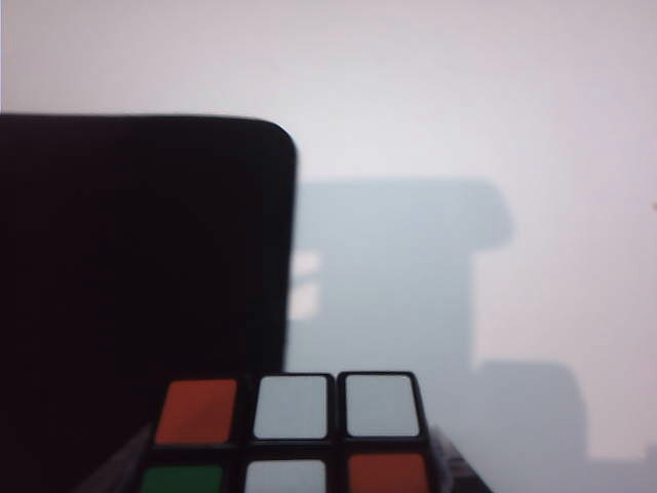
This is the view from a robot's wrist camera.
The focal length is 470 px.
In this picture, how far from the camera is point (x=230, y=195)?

18.0 centimeters

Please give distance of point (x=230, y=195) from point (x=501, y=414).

12.6 centimeters

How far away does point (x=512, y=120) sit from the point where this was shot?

17.9 centimeters

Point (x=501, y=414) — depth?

16.1 centimeters

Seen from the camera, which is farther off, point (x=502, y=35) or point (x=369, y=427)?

Point (x=502, y=35)

